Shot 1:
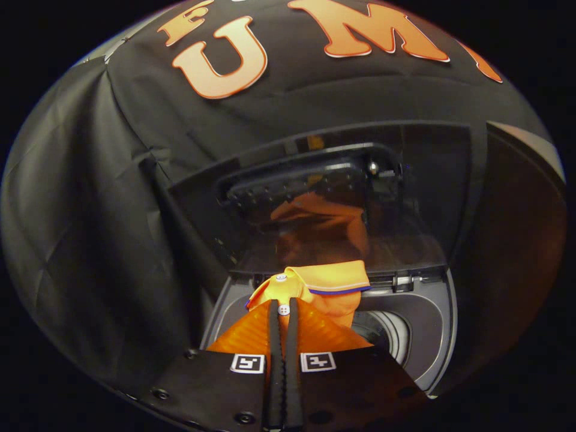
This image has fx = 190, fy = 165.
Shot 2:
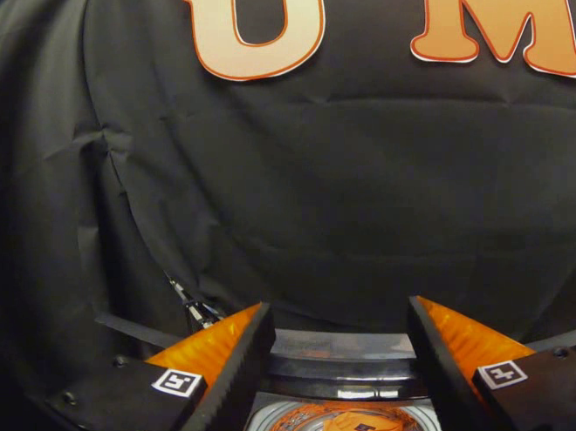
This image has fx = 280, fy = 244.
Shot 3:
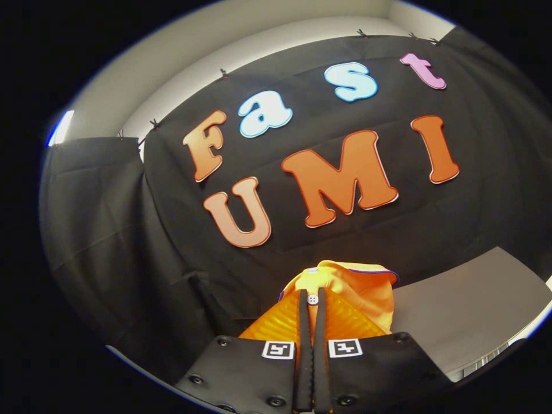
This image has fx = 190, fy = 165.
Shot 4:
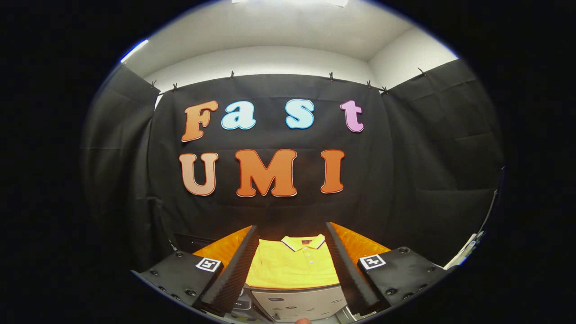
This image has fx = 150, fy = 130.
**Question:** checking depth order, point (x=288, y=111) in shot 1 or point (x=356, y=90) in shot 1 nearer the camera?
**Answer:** Point (x=356, y=90) in shot 1.

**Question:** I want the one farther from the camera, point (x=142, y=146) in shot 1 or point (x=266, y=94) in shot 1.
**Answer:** Point (x=142, y=146) in shot 1.

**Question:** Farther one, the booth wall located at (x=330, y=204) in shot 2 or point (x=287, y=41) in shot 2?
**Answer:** The booth wall located at (x=330, y=204) in shot 2.

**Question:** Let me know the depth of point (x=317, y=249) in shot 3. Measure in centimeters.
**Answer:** 73.9 cm.

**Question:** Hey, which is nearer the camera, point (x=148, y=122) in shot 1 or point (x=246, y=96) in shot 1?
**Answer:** Point (x=246, y=96) in shot 1.

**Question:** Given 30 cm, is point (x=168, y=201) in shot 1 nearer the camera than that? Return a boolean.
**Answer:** False

